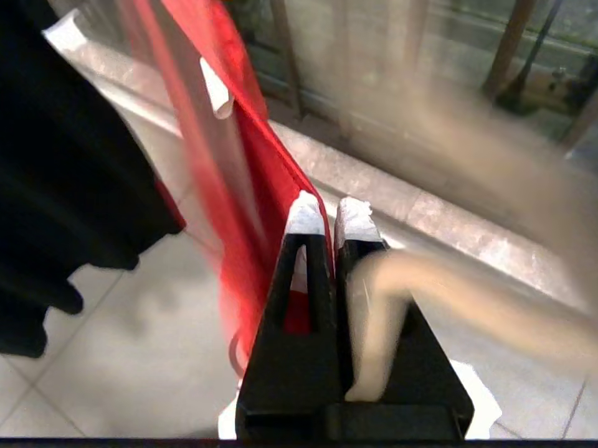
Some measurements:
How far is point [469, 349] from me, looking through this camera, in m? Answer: 1.004 metres
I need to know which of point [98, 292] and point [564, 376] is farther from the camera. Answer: point [98, 292]
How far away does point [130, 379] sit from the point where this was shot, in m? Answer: 1.093 metres
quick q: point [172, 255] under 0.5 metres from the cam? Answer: no
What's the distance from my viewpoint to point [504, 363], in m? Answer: 0.980 metres
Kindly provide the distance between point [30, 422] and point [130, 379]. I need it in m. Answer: 0.309 metres
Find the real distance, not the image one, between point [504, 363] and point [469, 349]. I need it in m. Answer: 0.085 metres
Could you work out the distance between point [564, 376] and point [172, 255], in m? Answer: 1.073 metres
